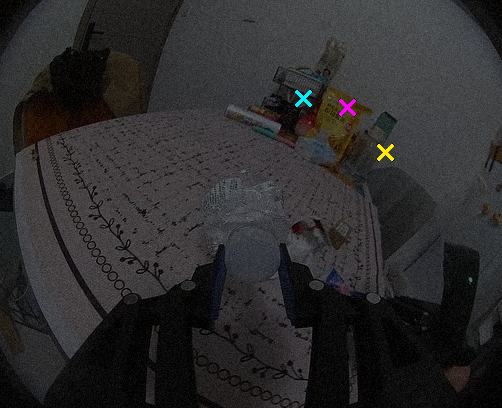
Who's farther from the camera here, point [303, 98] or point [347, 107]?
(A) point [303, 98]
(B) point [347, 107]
(A)
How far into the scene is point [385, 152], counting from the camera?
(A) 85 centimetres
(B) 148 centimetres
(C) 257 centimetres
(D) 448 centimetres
(A)
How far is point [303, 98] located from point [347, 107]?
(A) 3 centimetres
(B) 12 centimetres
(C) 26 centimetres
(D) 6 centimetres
(C)
